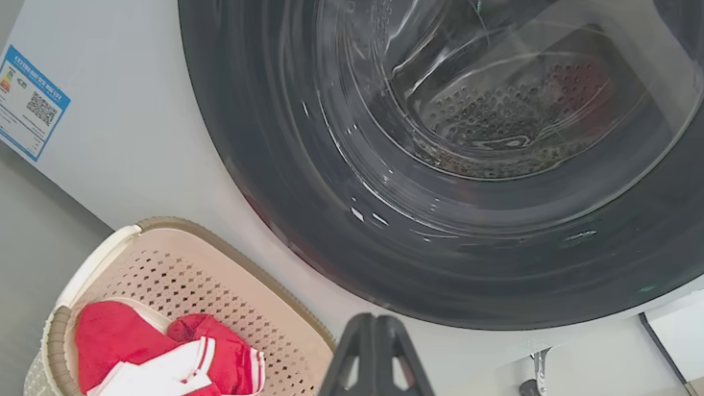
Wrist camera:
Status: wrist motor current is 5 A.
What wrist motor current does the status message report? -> 5 A.
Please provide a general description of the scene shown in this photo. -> The photo shows a tilted view of a white front-loading appliance with a large round door that has a dark rim and a transparent centre. Below it is a perforated, light-coloured basket containing red and white fabric. Part of a dark gripper is visible at the bottom edge.
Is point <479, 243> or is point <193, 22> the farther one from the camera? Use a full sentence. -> Between point <479, 243> and point <193, 22>, the more distant from the lens is point <479, 243>.
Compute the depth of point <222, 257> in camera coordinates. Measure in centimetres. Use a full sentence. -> From the lens, point <222, 257> is about 47 centimetres away.
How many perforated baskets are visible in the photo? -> There is one perforated basket visible.
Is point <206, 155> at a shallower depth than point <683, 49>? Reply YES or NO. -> NO
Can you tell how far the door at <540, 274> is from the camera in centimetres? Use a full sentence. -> The distance between the camera and the door at <540, 274> comes out to 37 centimetres.
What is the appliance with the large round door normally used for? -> Washing clothes.
